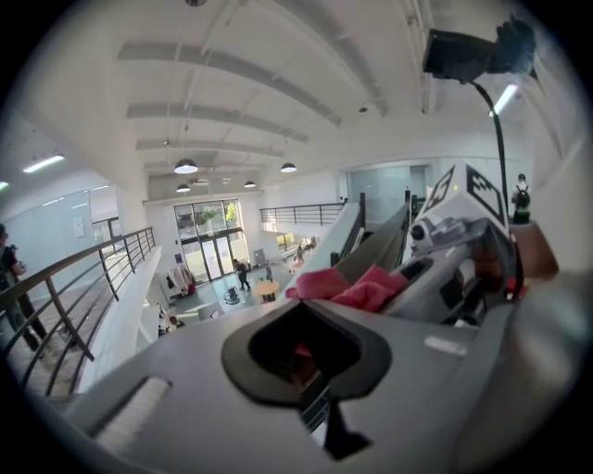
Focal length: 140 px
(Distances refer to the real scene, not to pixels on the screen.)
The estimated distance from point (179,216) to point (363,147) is eight hundred one centimetres.
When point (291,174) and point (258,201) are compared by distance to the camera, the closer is point (291,174).
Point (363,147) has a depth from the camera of three hundred eighty centimetres.
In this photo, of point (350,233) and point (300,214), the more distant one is point (300,214).
